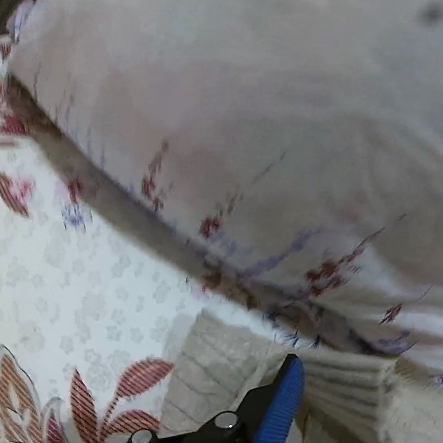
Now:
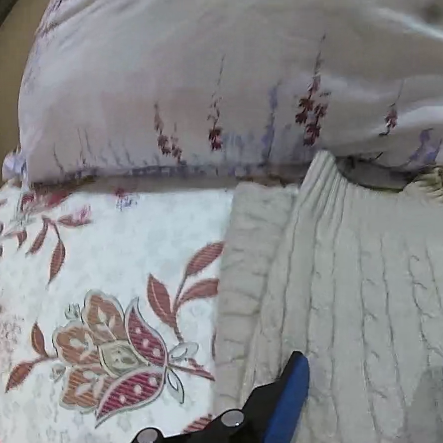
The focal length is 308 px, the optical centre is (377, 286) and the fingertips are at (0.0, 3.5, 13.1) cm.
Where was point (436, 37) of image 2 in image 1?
out of view
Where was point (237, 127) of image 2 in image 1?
[241, 236]
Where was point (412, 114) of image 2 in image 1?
[412, 317]
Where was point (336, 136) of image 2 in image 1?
[331, 303]
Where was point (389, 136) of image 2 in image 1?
[378, 325]
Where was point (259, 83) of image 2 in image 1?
[299, 216]
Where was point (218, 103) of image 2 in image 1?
[237, 200]
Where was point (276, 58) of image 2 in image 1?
[337, 201]
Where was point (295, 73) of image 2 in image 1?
[343, 231]
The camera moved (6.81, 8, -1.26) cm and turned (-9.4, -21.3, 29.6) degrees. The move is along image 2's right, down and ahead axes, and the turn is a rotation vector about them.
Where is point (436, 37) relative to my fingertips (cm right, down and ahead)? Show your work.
Same point in image 1: out of view, so can't triangulate
Depth ~ 15.3 cm
Right of the camera ~ 4.0 cm
Down from the camera ~ -16.6 cm
From the fingertips = (right, down, depth) - fingertips = (4.0, -16.6, 15.3) - (0.0, 3.5, 13.1) = (4.0, -20.1, 2.2) cm
Between the fingers? no
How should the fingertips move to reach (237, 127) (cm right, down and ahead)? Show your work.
Same point in image 1: (241, 236)
Lens distortion: too large to triangulate
Depth ~ 16.9 cm
Right of the camera ~ -9.2 cm
Down from the camera ~ -10.5 cm
From the fingertips = (right, down, depth) - fingertips = (-9.2, -10.5, 16.9) - (0.0, 3.5, 13.1) = (-9.2, -14.0, 3.8) cm
Between the fingers? no
